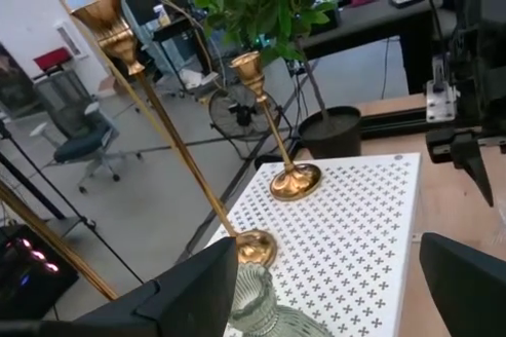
**Question:** What distance lies between the green holder near (x=272, y=331) and the tips of the gripper in centimeters? Round it. Digits only.
**Answer:** 12

